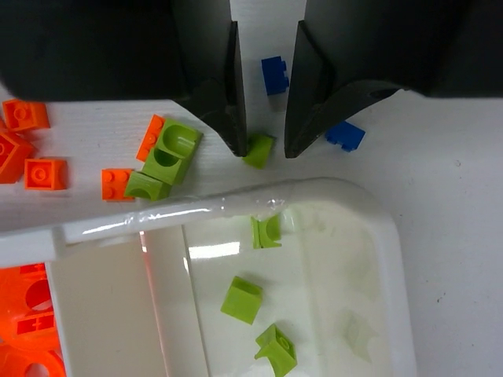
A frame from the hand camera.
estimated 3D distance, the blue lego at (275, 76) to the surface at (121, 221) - 108 mm
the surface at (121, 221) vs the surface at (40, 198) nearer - the surface at (121, 221)
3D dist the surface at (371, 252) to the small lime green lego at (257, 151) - 92 mm
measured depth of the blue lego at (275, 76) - 146 mm
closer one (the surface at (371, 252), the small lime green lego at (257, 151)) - the surface at (371, 252)
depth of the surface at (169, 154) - 149 mm
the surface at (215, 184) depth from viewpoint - 156 mm
